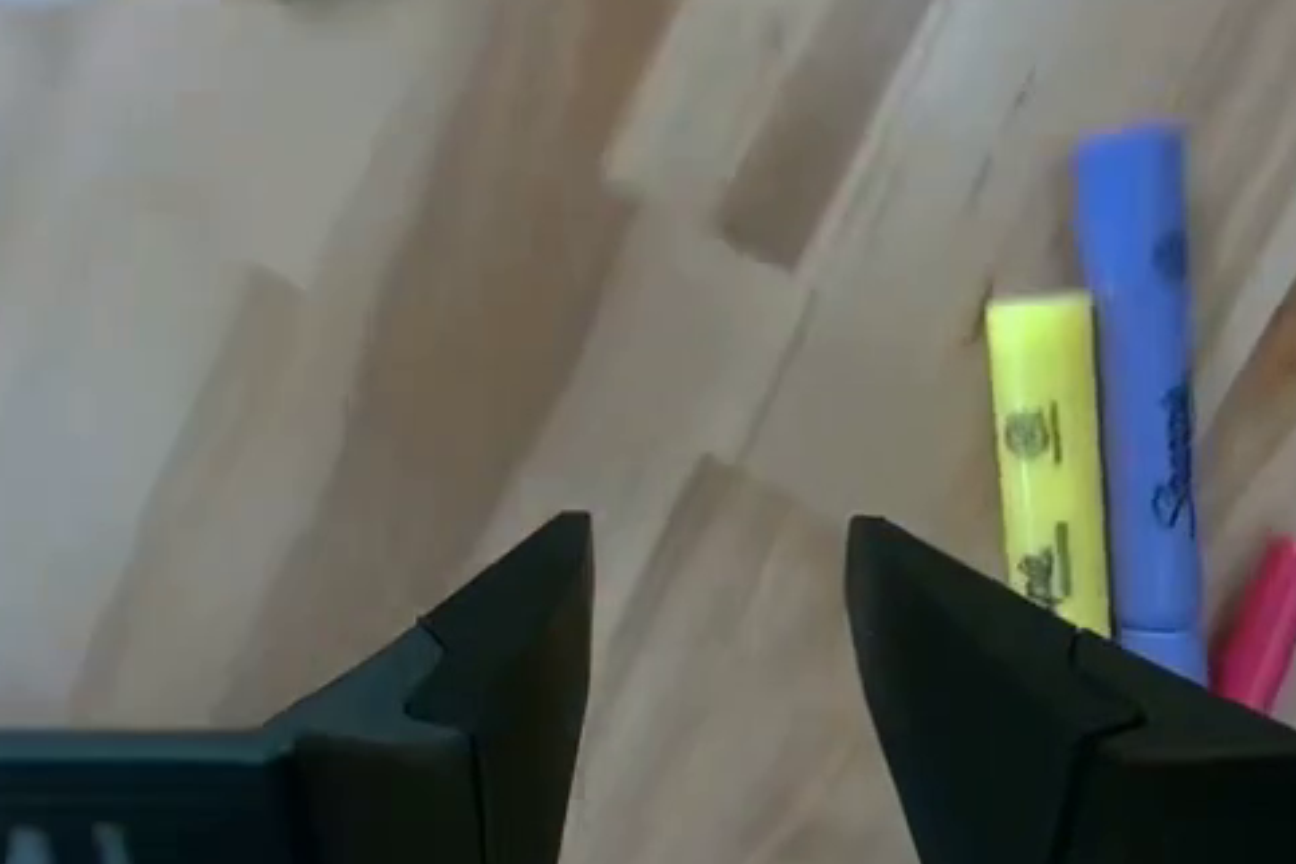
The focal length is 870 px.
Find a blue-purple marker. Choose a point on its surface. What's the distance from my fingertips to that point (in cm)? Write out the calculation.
Where the fingertips would meet: at (737, 564), depth ≈ 11.0 cm
Blue-purple marker: at (1128, 162), depth ≈ 15.5 cm
Ahead = object depth - fingertip depth = 15.5 - 11.0 = 4.5 cm
Right of the fingertips ≈ 7.5 cm
Down from the fingertips ≈ -6.4 cm
Distance = sqrt(ahead^2 + right^2 + down^2) = sqrt(4.5^2 + 7.5^2 + (-6.4)^2) = 10.8 cm
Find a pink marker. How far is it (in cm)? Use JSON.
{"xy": [1254, 658], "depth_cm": 16.9}
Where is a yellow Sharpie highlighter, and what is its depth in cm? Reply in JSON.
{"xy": [1039, 326], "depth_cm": 15.7}
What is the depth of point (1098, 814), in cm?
5.8
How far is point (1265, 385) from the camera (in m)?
0.172
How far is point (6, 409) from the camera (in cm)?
18.5
